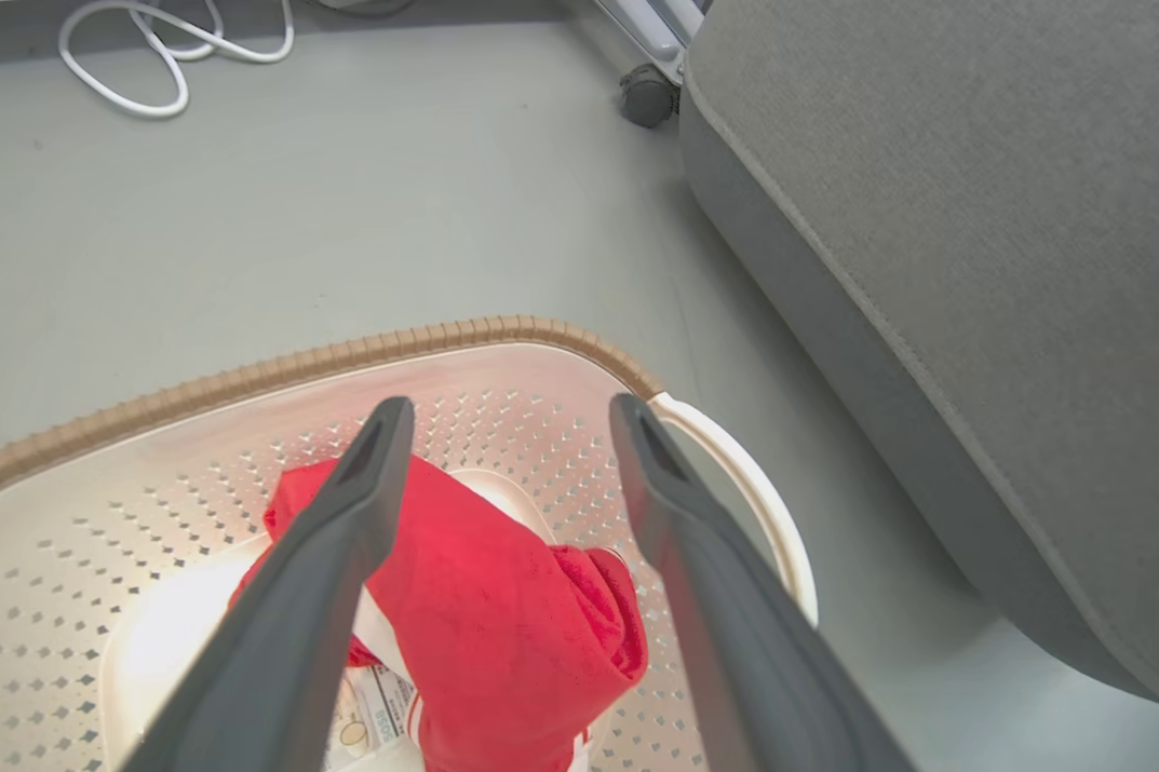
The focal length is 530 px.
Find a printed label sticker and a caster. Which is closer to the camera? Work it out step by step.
Printed label sticker: at (368, 722), depth ≈ 26.8 cm
Caster: at (647, 94), depth ≈ 56.2 cm
Comparison: 26.8 < 56.2
Closer to the camera: printed label sticker
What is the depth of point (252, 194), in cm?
41.3
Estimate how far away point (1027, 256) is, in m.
0.266
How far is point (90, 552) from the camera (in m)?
0.209
